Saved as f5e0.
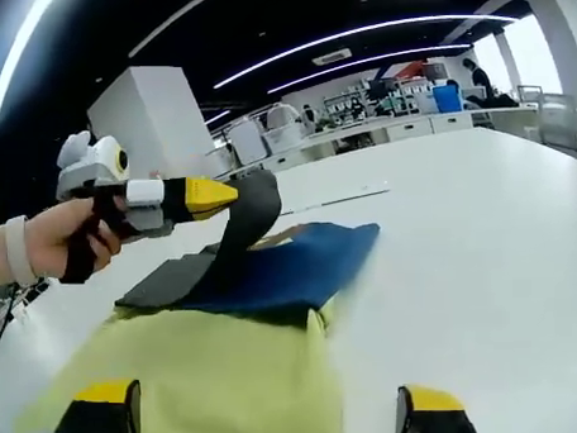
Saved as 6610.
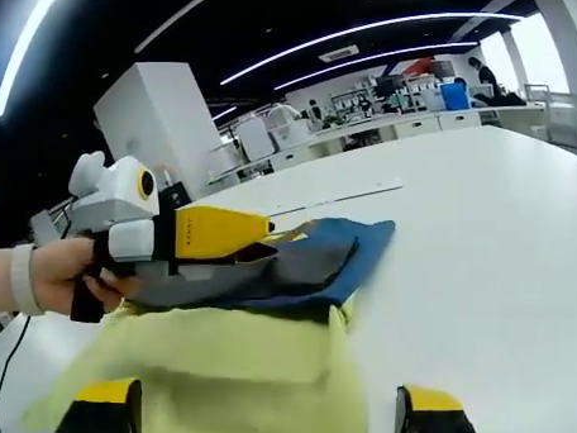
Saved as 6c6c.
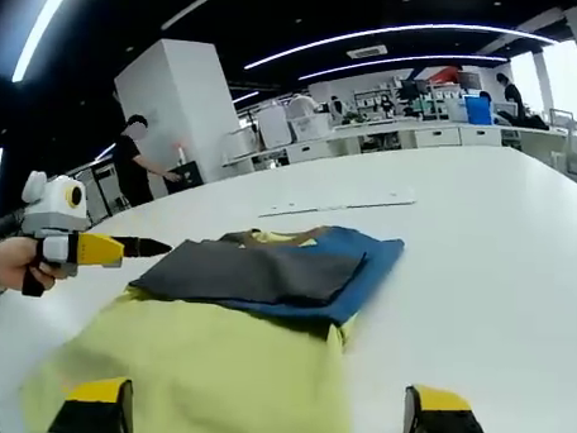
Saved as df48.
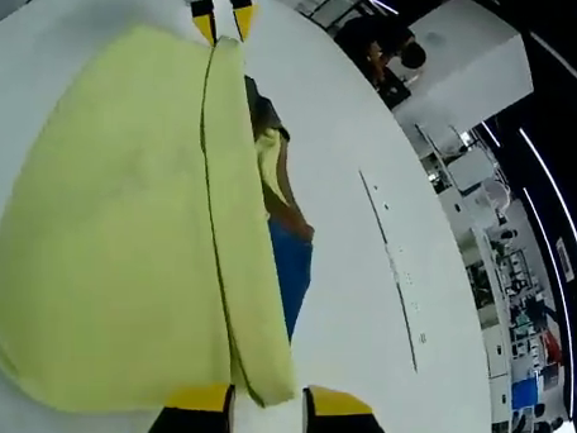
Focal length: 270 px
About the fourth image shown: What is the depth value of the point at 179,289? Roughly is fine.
123 mm

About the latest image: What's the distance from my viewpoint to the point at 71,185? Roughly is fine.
111 mm

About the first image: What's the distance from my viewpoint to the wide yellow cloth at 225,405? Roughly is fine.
124 mm

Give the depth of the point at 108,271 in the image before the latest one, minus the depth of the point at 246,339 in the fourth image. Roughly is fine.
347 mm

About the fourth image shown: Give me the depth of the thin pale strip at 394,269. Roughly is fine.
320 mm

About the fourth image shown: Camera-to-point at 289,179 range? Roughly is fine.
253 mm

